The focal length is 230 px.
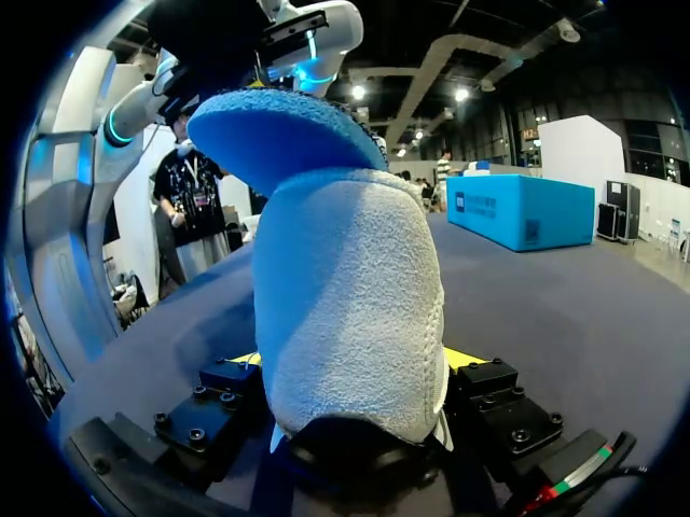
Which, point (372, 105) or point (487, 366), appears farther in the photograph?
point (372, 105)

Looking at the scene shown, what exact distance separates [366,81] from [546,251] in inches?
248.02

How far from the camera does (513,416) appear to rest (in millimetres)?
43

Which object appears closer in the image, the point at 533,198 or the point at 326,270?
the point at 326,270

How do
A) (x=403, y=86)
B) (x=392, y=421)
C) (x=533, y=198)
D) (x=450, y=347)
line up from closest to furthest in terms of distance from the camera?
(x=392, y=421), (x=450, y=347), (x=533, y=198), (x=403, y=86)

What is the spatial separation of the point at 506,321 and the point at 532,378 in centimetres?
7.5

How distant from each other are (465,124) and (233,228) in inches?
279.45

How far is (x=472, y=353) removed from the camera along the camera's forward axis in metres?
0.15

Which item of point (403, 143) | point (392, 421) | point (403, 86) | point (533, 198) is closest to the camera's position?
point (392, 421)

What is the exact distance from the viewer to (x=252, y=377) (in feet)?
0.24

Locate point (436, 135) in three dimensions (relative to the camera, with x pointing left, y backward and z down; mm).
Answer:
(-2353, -5907, -4016)

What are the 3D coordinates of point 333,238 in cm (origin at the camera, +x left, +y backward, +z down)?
(0.7, -5.8, -0.7)

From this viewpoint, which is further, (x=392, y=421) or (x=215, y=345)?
(x=215, y=345)

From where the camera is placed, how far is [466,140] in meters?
5.73

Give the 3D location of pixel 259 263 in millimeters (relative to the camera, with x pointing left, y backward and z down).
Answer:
(31, -64, -1)

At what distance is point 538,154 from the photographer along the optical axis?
3.95 meters

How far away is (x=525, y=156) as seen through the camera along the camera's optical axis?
174.16 inches

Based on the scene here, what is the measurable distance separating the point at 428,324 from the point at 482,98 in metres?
7.66

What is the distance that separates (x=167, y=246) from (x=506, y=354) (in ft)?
9.69

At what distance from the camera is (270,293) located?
0.197ft

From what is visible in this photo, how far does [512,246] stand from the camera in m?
0.35

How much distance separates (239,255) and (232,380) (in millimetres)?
523

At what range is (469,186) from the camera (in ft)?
1.62
